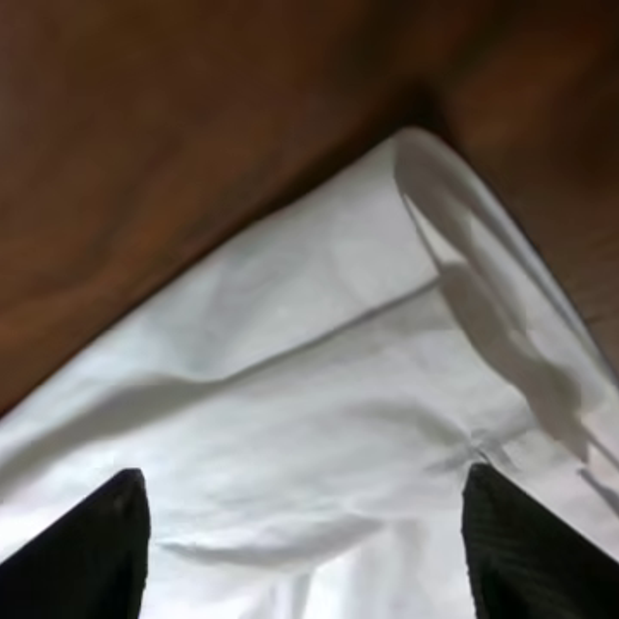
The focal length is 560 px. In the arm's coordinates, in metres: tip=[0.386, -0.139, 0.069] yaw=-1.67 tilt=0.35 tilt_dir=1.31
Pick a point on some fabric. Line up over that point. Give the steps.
Fabric: pixel (361, 358)
Spot straight below the gripper: (384, 352)
Error right in the image ≈ -0.006 m
Error up in the image ≈ -0.004 m
Image right, in the arm's axes = (cos(yaw), sin(yaw)) = (cos(-1.67), sin(-1.67)) = (-0.099, -0.995)
Image up, in the arm's axes = (-sin(yaw), cos(yaw)) = (0.995, -0.099)
Move = error right × image right + error up × image up = -0.006 × (-0.099, -0.995) + (-0.004) × (0.995, -0.099) = (-0.003, 0.006) m
Goal = tip + move = (0.386, -0.139) + (-0.003, 0.006) = (0.383, -0.133) m
Distance to move = √((-0.003)² + 0.006²) = 0.007 m
Lined up before moving (within 0.02 m)? 0.007 < 0.02, so yes
